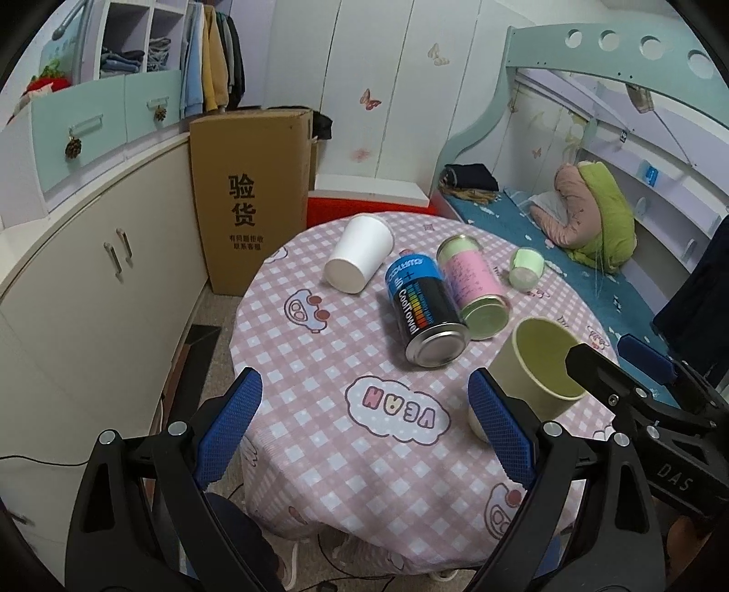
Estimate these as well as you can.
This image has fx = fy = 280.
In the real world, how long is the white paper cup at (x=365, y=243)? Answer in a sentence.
I'd put the white paper cup at (x=365, y=243) at 107 mm.
